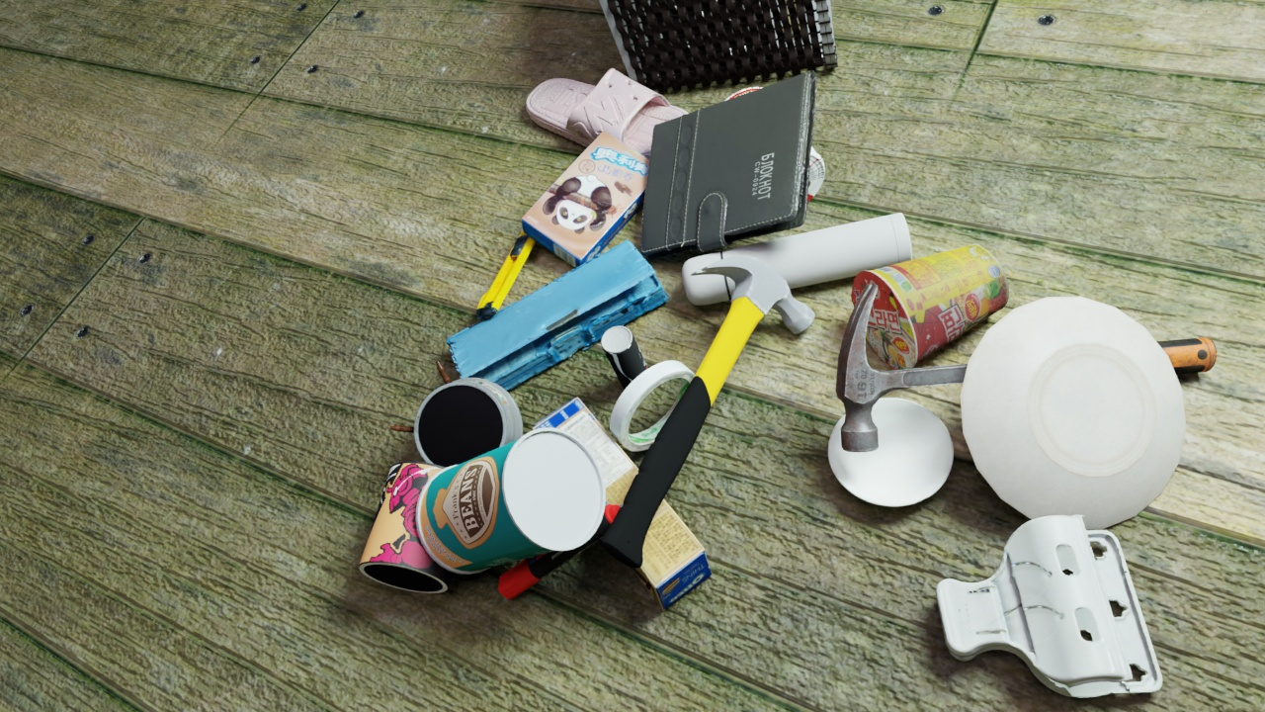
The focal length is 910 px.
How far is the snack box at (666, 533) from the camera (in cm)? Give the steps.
Endpoints: (562, 407), (692, 589)
Physical size ≈ 20.3 cm
Apparent size = √((692 - 562)² + (589 - 407)²) = 224 px
Distance from the camera = focal length × physical size / apparent size = 910 × 20.3 / 224 = 82.5 cm
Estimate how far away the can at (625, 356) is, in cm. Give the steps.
Endpoints: (610, 327), (636, 377)
Physical size ≈ 5.4 cm
Apparent size = √((636 - 610)² + (377 - 327)²) = 56 px
Distance from the camera = focal length × physical size / apparent size = 910 × 5.4 / 56 = 87.8 cm
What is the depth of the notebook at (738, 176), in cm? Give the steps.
Endpoints: (814, 72), (645, 255)
Physical size ≈ 25.7 cm
Apparent size = √((814 - 645)² + (255 - 72)²) = 249 px
Distance from the camera = focal length × physical size / apparent size = 910 × 25.7 / 249 = 93.9 cm
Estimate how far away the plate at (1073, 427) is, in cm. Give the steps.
Endpoints: (1088, 298), (1088, 527)
Physical size ≈ 18.2 cm
Apparent size = 527 - 298 = 229 px
Distance from the camera = focal length × physical size / apparent size = 910 × 18.2 / 229 = 72.3 cm
